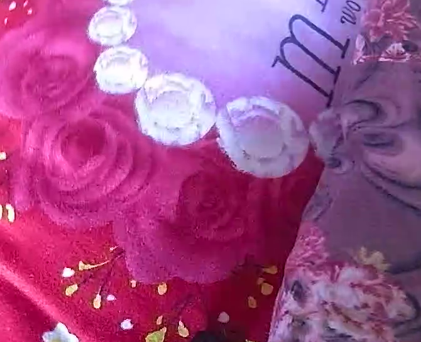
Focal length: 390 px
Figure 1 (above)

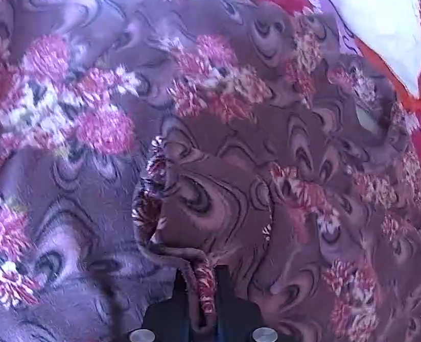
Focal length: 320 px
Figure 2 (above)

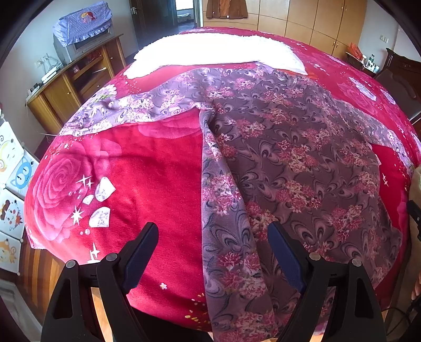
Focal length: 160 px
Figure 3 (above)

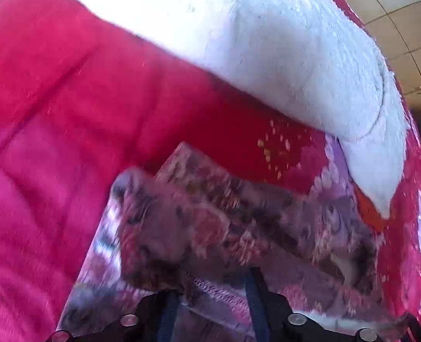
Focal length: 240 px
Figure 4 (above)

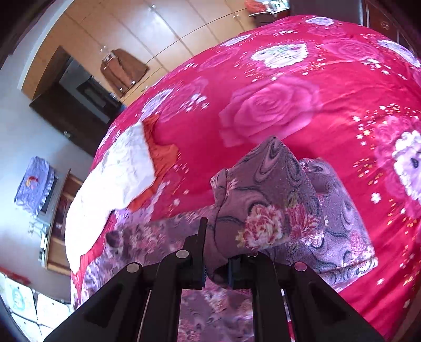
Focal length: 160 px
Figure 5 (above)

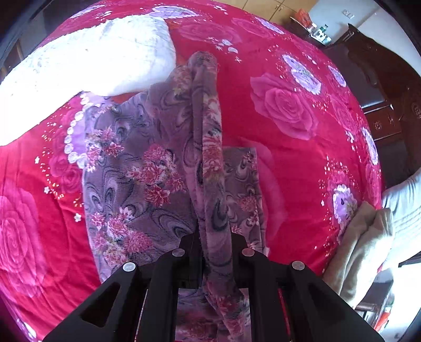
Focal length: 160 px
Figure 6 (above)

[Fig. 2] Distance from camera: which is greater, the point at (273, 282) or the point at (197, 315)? The point at (273, 282).
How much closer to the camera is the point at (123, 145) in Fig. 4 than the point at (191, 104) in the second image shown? 2.0 inches.
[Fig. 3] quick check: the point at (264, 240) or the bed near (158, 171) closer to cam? The point at (264, 240).
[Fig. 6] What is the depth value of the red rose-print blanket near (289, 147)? Approx. 11.9 inches.
